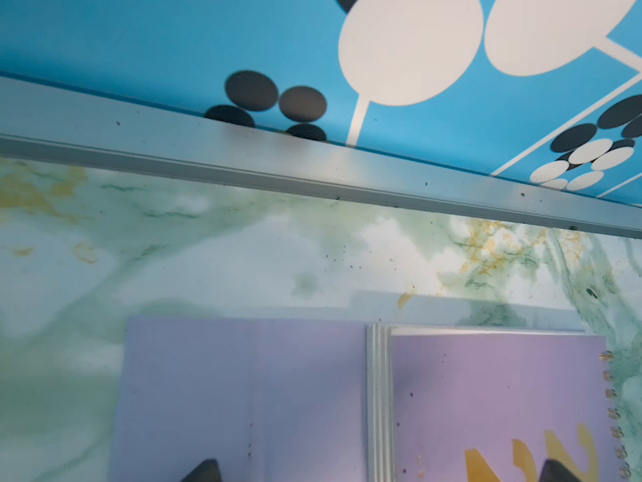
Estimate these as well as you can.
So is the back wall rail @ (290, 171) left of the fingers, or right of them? left
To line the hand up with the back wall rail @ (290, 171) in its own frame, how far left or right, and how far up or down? left by 3.8cm; up by 6.0cm
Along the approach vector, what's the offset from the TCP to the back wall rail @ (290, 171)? around 10.0cm
